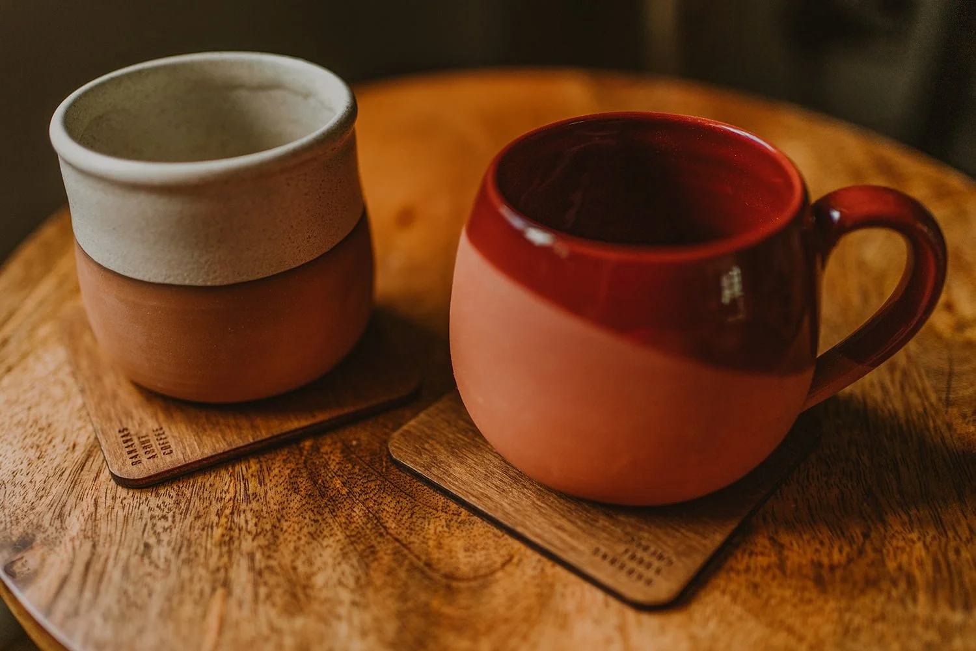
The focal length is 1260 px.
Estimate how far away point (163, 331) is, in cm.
32.6
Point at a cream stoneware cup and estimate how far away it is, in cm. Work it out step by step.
Pixel: (220, 222)
Edges: (173, 58), (267, 395)
Span in the image = √((267 - 173)² + (395 - 58)²) = 350 px
Actual span ≈ 9.1 cm
Depth = focal length · actual span / span in the image = 1260 · 9.1 / 350 = 32.8 cm
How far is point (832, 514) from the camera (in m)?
0.311
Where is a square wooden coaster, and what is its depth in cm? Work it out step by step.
Pixel: (585, 525)
Edges: (392, 455), (729, 534)
Span in the image = √((729 - 392)² + (534 - 455)²) = 346 px
Actual span ≈ 8.5 cm
Depth = focal length · actual span / span in the image = 1260 · 8.5 / 346 = 31.0 cm
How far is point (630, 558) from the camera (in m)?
0.295
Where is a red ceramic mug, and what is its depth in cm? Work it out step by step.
Pixel: (662, 300)
Edges: (451, 344), (943, 246)
Span in the image = √((943 - 451)² + (344 - 246)²) = 502 px
Actual span ≈ 11.5 cm
Depth = focal length · actual span / span in the image = 1260 · 11.5 / 502 = 28.9 cm
